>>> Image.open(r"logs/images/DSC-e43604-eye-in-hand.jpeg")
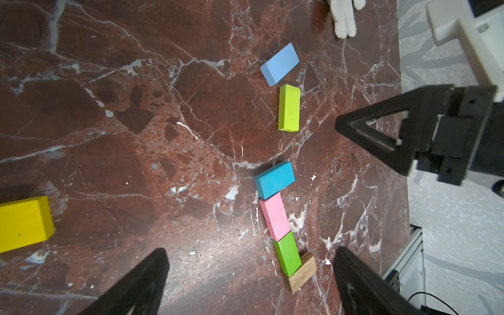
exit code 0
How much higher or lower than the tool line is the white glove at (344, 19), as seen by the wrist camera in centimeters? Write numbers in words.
fifteen centimetres up
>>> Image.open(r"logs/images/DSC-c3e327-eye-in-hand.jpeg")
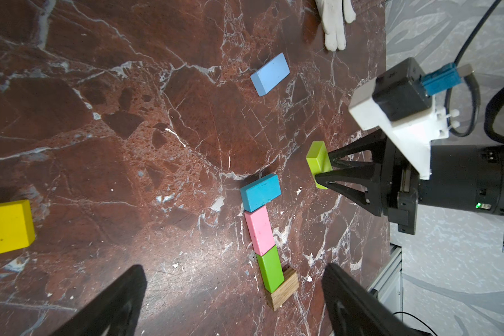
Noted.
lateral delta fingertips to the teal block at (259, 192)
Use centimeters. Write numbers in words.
three centimetres right
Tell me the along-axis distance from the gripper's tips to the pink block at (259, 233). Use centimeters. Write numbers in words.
thirteen centimetres
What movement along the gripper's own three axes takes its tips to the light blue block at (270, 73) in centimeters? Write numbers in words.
five centimetres right / eight centimetres up / twenty-two centimetres forward
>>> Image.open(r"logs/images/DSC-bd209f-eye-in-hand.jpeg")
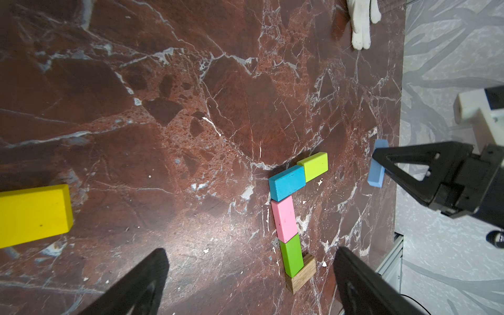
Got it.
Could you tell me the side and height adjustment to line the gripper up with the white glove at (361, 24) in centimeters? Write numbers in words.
twenty-one centimetres right / fifteen centimetres up
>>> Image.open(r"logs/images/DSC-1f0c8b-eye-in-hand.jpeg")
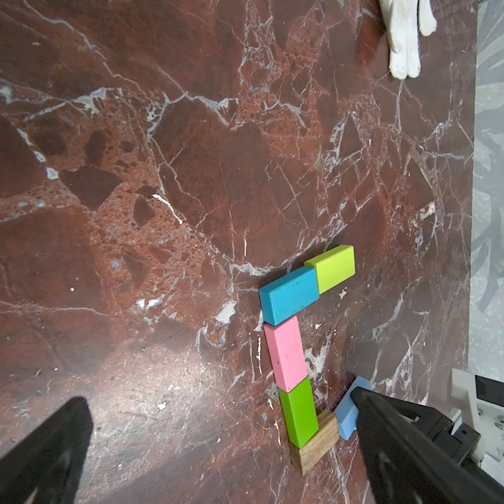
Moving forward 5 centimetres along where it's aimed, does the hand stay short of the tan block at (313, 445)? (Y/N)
Y
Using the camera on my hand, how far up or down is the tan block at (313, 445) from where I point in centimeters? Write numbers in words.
twenty centimetres down
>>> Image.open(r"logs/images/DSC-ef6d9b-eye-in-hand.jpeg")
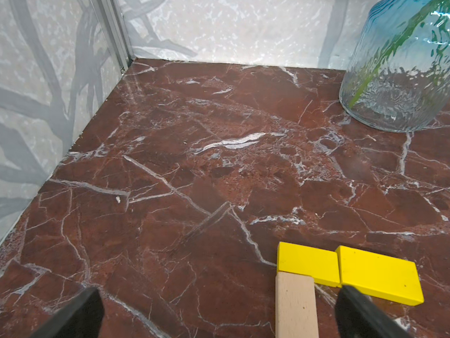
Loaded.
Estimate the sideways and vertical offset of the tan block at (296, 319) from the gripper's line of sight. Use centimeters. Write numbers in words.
six centimetres right / nine centimetres down
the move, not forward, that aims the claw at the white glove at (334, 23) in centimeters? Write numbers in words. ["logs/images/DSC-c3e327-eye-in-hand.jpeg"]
nineteen centimetres right / fifteen centimetres up
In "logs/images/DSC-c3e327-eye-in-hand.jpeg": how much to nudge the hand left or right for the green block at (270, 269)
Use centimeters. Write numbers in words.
five centimetres right
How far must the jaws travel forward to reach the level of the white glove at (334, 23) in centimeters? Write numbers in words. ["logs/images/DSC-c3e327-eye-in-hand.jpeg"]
thirty-six centimetres
